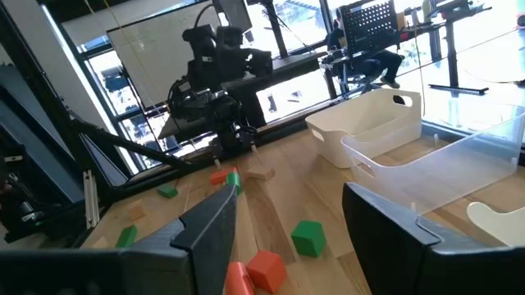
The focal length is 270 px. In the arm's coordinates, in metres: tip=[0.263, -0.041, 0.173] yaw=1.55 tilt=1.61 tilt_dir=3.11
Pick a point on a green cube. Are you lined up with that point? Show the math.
Green cube: pixel (309, 238)
Spot straight below the gripper: below the picture
Gap right in the picture ~ -0.007 m
Gap up in the picture ~ 0.167 m
Picture right, in the arm's axes = (cos(yaw), sin(yaw)) = (cos(1.55), sin(1.55)) = (0.021, 1.000)
Picture up, in the arm's axes = (-sin(yaw), cos(yaw)) = (-1.000, 0.021)
Move = gap right * picture right + gap up * picture up = -0.007 * (0.021, 1.000) + 0.167 * (-1.000, 0.021) = (-0.167, -0.003) m
New position = tip + move = (0.263, -0.041) + (-0.167, -0.003) = (0.096, -0.044) m
Length of the move = sqrt((-0.167)**2 + (-0.003)**2) = 0.167 m
Lined up (within 0.02 m)? 0.167 >= 0.02, so no
